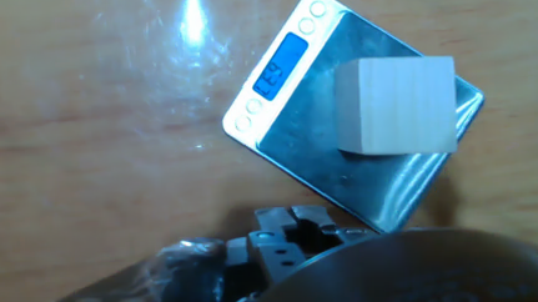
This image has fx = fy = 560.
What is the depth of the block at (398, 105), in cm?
29.7
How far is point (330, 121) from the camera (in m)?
0.341
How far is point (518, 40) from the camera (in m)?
0.354
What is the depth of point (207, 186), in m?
0.357
